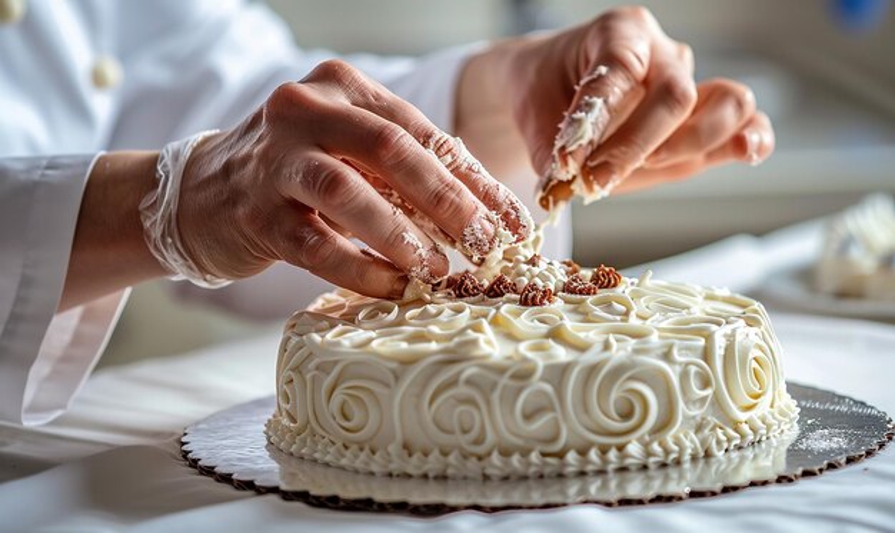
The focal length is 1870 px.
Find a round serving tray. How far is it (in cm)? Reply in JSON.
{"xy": [639, 486], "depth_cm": 74.9}
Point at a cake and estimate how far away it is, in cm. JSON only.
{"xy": [528, 376], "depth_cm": 77.9}
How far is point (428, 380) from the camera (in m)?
0.788
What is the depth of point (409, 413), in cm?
79.1
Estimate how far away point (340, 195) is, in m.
0.810
